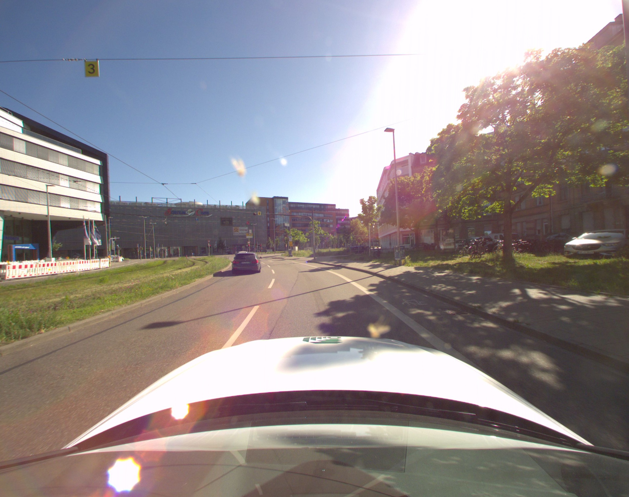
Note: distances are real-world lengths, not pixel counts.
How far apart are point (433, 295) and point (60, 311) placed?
982cm

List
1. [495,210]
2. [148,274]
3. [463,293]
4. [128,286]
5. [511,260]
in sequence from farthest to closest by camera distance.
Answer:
[495,210] → [148,274] → [511,260] → [128,286] → [463,293]

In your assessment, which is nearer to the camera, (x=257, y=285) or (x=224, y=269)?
(x=257, y=285)

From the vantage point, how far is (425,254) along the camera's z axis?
74.7 feet

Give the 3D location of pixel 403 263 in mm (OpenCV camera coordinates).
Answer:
(5468, 1053, 15205)

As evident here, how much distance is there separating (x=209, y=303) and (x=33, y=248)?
180 feet

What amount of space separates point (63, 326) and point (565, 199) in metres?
40.3

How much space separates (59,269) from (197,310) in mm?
22947

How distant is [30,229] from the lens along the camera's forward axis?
42.5 m

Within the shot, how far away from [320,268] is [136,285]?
11065mm

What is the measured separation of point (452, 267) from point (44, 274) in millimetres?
28236

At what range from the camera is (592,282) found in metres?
5.96

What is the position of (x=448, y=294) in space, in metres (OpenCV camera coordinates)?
(3.72, 1.33, 6.76)

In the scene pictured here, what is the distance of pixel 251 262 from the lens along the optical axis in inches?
573

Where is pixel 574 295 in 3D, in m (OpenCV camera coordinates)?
(5.91, 1.10, 5.45)

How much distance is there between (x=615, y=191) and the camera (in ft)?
70.3

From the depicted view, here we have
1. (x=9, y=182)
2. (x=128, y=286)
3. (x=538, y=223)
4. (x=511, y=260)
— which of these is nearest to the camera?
(x=128, y=286)

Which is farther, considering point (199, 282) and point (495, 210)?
point (495, 210)

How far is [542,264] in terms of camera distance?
9.49m

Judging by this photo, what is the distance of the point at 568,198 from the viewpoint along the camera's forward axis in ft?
85.8

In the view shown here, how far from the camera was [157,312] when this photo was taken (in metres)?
5.93

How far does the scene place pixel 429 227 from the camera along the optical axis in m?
44.9

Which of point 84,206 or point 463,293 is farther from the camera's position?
point 84,206
